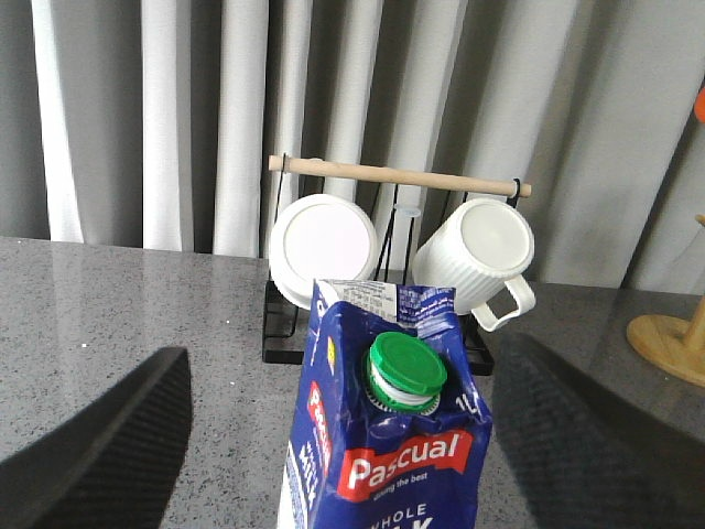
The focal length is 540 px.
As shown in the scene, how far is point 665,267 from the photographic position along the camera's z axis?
751 mm

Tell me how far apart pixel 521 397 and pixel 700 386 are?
22.83 inches

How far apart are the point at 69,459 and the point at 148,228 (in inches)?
25.17

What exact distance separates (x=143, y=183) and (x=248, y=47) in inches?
8.26

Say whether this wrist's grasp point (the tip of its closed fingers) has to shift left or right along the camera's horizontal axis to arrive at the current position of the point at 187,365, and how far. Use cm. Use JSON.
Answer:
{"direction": "left", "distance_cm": 3.4}

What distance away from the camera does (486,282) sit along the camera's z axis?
45.3 centimetres

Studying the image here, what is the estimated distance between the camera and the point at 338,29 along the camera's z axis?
1.976 feet

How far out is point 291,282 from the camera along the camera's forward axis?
425 mm

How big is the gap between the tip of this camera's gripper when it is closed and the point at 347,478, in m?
0.087

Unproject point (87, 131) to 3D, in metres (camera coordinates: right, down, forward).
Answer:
(-0.297, -0.124, 0.616)

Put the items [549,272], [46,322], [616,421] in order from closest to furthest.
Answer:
[616,421] < [46,322] < [549,272]

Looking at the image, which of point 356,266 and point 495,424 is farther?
point 356,266

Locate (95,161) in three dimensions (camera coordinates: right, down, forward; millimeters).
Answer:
(-298, -94, 634)

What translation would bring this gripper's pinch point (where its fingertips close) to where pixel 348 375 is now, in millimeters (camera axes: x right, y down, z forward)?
(-1, 16, 82)

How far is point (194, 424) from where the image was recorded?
420mm

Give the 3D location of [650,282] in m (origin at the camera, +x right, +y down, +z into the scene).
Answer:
(0.416, 0.056, 0.764)

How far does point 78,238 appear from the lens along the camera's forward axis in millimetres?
659

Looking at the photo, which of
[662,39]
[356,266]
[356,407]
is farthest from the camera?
[662,39]

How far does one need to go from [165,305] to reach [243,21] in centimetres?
30.6

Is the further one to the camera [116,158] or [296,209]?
[116,158]

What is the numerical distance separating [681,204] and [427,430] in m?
0.667

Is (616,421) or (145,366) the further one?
(145,366)

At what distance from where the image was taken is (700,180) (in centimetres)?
70.1

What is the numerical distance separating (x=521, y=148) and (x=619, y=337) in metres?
0.247

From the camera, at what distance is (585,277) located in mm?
748

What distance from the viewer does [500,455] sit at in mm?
436

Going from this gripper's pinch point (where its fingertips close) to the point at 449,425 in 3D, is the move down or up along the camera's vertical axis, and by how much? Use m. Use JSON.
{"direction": "down", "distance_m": 0.035}
